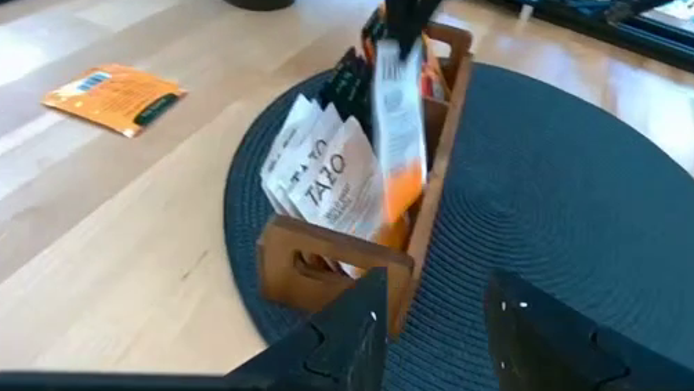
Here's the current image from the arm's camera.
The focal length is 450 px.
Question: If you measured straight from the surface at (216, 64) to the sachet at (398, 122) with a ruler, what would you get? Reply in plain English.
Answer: Around 237 millimeters.

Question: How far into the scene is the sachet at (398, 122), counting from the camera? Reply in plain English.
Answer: Maybe 221 millimeters.

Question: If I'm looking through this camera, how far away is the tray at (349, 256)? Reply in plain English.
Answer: About 199 millimeters.

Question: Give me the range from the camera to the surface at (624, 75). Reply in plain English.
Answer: The camera is 490 millimeters from the surface at (624, 75).

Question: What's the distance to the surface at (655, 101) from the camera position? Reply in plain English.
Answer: Approximately 456 millimeters.

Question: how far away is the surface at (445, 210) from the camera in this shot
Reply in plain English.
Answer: The depth is 310 millimeters.

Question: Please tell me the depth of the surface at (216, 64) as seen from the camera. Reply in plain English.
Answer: Estimated at 398 millimeters.

